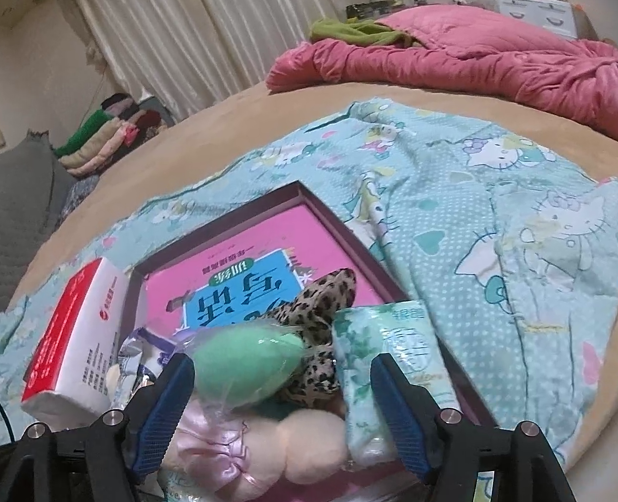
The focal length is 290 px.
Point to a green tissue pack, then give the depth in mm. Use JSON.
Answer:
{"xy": [365, 386], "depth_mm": 120}

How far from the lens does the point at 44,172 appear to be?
1.124 metres

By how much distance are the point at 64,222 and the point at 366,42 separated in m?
1.360

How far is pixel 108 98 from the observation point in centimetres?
195.9

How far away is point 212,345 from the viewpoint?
0.434ft

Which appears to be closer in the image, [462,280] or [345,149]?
[462,280]

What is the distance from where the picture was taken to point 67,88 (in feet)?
5.567

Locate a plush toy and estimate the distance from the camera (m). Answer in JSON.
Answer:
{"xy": [309, 449], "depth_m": 0.108}

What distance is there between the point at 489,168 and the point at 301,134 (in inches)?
14.62

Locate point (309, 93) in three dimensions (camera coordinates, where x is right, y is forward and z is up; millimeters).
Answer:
(11, 849, 509)

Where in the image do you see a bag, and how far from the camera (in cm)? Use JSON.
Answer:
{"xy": [238, 368], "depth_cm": 12.2}

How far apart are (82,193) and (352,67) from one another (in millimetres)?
1349

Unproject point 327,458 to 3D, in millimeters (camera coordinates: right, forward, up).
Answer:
(10, 103, -88)

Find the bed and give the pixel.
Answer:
(243, 111)

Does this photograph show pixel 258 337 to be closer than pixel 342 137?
Yes

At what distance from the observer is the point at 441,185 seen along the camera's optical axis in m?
0.282

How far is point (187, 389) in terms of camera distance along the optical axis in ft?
0.313

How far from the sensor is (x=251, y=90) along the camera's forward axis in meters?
1.416

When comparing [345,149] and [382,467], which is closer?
[382,467]

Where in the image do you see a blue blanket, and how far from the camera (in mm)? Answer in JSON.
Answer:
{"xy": [504, 240], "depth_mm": 203}

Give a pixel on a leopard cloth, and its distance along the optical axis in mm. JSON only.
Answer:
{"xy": [319, 306], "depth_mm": 149}

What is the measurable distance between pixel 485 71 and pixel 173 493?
0.731 m

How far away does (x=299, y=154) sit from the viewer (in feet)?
1.538
